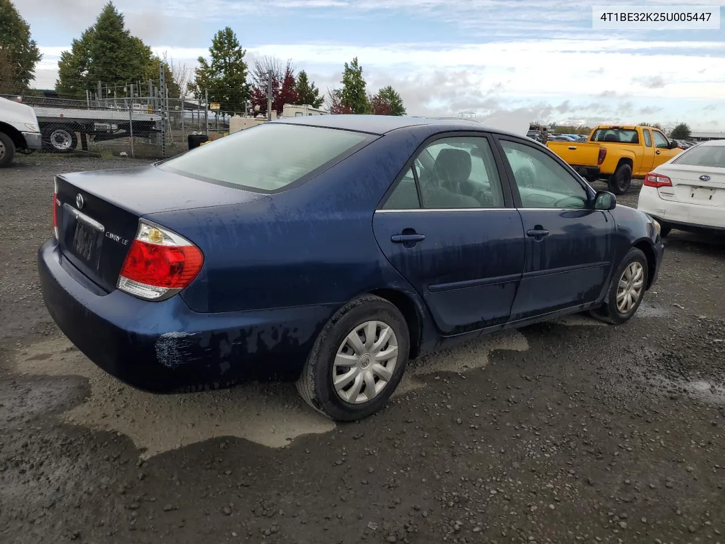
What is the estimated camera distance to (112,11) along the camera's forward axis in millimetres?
65188

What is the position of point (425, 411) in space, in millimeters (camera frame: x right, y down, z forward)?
(343, 758, 3176)

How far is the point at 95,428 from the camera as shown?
280cm

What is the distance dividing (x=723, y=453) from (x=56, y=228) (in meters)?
3.68

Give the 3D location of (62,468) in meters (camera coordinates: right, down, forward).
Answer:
(-1.27, 0.84, 2.48)

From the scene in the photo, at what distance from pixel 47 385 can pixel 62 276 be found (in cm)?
75

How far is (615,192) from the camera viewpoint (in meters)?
15.0

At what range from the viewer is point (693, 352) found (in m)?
4.29

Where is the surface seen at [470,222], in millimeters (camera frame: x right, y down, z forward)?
(608, -278, 3277)

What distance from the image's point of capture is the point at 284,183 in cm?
280

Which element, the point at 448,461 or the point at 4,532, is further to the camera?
the point at 448,461

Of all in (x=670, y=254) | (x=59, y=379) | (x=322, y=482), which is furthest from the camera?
(x=670, y=254)

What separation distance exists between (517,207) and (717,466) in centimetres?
172

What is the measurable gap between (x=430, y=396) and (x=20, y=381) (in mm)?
2278

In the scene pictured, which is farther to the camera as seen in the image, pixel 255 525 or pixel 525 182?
pixel 525 182

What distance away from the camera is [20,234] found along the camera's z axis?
6625 millimetres

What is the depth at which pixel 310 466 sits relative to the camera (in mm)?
2637

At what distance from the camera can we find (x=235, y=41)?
55562mm

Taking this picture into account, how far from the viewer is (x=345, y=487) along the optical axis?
2514 mm

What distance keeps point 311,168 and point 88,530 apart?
1.81 meters

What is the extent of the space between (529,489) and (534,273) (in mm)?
1489

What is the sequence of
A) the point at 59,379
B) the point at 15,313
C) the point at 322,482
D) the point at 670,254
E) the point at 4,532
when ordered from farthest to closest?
the point at 670,254 > the point at 15,313 > the point at 59,379 > the point at 322,482 > the point at 4,532

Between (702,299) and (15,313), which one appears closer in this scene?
(15,313)
